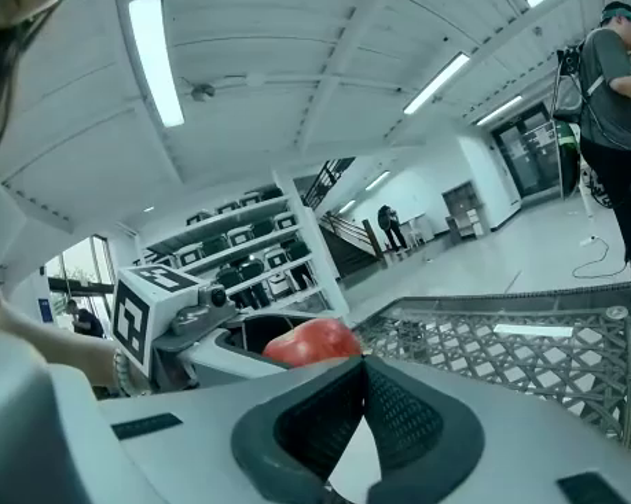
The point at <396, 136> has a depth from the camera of 3.9 m.
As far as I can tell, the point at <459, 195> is 4.0 m from the camera.
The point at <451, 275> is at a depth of 2.5 m.
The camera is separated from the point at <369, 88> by 2.5 m.
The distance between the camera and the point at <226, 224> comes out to 2.8 m.
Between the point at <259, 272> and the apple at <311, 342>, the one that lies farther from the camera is the point at <259, 272>.
